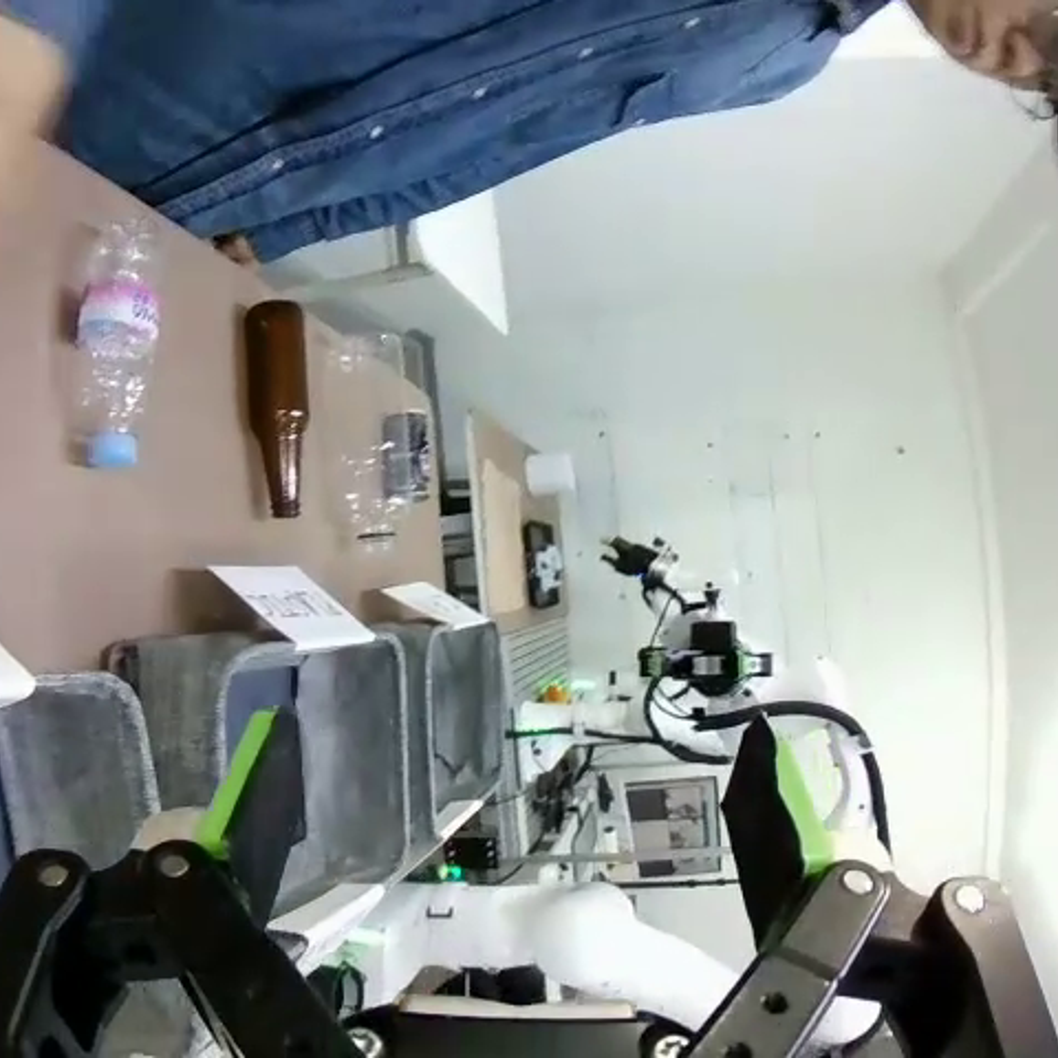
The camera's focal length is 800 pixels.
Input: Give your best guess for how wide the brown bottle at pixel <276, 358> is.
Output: Around 51 mm across.
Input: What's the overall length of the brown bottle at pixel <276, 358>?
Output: around 196 mm
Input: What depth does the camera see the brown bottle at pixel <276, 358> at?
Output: Approximately 684 mm.
